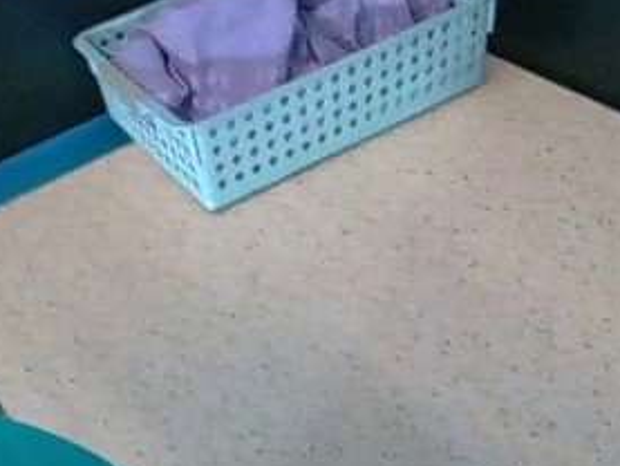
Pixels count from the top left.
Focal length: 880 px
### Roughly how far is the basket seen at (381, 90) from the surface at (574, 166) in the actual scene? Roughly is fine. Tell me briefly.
As the crow flies, the basket seen at (381, 90) to the surface at (574, 166) is 15 centimetres.

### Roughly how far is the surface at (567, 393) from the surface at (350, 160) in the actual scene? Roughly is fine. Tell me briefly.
As the crow flies, the surface at (567, 393) to the surface at (350, 160) is 27 centimetres.

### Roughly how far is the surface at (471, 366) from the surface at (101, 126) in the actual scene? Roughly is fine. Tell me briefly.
As the crow flies, the surface at (471, 366) to the surface at (101, 126) is 43 centimetres.

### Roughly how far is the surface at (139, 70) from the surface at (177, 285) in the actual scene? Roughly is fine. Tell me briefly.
As the crow flies, the surface at (139, 70) to the surface at (177, 285) is 19 centimetres.

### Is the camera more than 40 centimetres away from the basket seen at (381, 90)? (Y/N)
Y

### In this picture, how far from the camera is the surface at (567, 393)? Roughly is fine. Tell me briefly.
The surface at (567, 393) lies at roughly 52 centimetres from the camera.

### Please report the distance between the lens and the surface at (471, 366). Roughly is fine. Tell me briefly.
From the viewpoint of this photo, the surface at (471, 366) is 54 centimetres away.

